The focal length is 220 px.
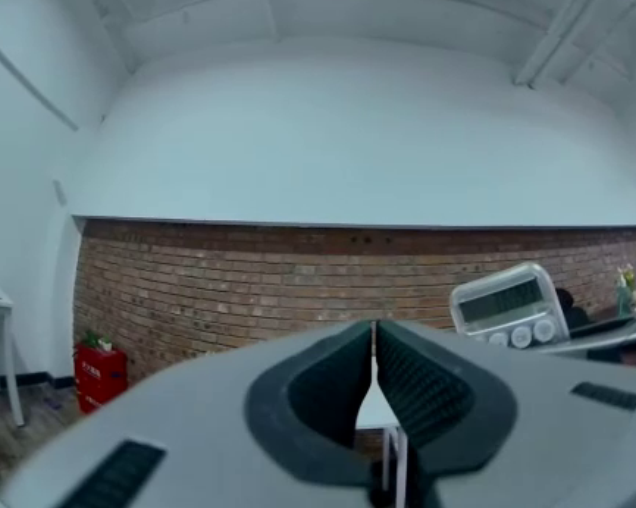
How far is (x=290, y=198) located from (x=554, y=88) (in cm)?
261.6

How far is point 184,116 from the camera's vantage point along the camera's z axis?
135.2 cm

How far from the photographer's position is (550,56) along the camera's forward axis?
0.676 meters

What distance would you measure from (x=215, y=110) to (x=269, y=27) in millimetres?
912

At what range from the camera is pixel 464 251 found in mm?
1074

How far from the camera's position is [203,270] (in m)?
1.296

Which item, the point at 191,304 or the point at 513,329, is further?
the point at 191,304

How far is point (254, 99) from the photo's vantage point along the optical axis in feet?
4.197

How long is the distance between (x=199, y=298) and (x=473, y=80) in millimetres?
2413

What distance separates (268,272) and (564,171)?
2.110 metres

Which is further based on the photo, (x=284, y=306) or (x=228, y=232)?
(x=228, y=232)

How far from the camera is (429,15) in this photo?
3.078ft

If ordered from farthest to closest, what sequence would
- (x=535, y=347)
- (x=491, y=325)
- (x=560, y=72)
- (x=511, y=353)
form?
(x=560, y=72) > (x=491, y=325) > (x=535, y=347) > (x=511, y=353)

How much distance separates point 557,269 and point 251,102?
2343mm

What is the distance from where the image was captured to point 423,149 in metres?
1.056

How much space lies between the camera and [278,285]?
3.984 ft

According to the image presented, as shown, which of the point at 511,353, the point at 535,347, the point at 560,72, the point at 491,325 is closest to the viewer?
the point at 511,353

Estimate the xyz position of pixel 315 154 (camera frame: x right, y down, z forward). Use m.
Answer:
(-0.032, -0.537, 1.144)

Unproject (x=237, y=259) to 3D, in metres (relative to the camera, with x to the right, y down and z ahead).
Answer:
(-0.455, 0.035, 1.273)

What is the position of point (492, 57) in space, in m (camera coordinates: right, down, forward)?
(1.456, -1.707, 1.067)

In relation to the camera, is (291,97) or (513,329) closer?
(513,329)

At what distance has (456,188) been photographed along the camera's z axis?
999mm

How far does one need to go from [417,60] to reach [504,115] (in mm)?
792
